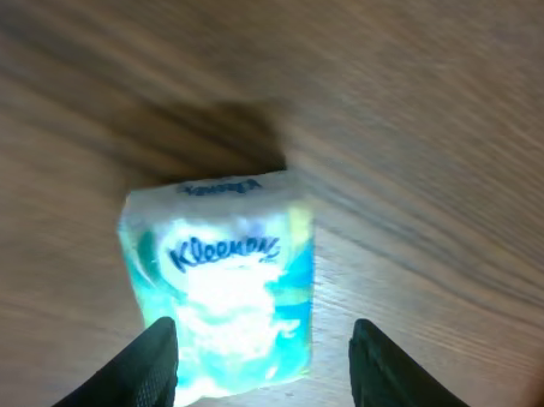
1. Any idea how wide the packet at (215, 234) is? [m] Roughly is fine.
About 0.05 meters
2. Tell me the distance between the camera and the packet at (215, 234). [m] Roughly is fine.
About 0.10 meters
